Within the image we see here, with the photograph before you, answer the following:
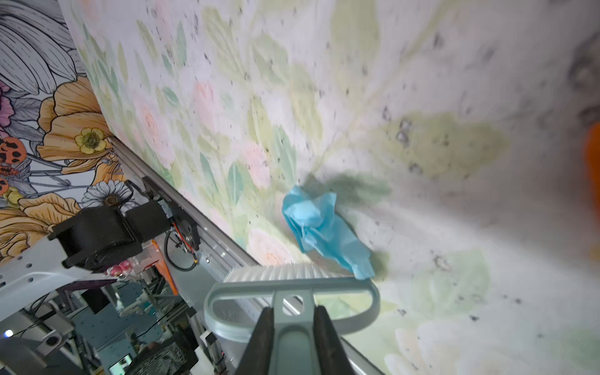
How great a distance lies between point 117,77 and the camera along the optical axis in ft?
1.081

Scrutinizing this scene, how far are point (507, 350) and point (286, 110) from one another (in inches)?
6.95

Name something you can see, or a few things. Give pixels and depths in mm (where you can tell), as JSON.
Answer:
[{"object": "brush", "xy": [292, 282]}, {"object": "light blue paper scrap", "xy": [317, 224], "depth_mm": 135}]

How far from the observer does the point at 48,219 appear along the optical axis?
525 mm

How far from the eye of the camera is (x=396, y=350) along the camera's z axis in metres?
0.163

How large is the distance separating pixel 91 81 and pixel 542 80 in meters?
0.654

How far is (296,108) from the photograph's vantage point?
0.136 meters

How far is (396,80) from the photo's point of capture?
0.095 m

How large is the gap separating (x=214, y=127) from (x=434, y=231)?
0.651 ft

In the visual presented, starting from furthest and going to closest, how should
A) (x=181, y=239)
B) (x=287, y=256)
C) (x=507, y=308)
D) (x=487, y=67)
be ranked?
(x=181, y=239), (x=287, y=256), (x=507, y=308), (x=487, y=67)

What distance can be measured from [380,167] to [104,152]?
0.710m

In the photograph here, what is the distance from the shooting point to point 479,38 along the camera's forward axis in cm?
7.4

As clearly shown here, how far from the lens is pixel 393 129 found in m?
0.104

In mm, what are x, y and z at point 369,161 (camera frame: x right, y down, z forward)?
(42, -19, 118)

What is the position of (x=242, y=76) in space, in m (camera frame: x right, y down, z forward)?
(-0.039, -0.085, 0.155)

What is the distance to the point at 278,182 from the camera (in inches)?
6.93

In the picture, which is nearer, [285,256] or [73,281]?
[285,256]

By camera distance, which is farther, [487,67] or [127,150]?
[127,150]
